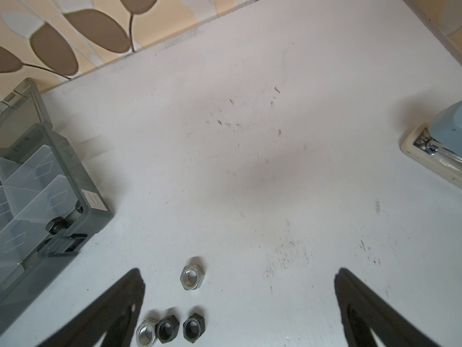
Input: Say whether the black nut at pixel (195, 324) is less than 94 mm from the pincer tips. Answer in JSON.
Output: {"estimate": false}
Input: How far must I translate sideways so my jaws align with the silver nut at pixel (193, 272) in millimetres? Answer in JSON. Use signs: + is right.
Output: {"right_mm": -55}
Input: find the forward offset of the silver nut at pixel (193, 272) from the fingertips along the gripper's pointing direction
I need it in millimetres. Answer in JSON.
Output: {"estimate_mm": 97}
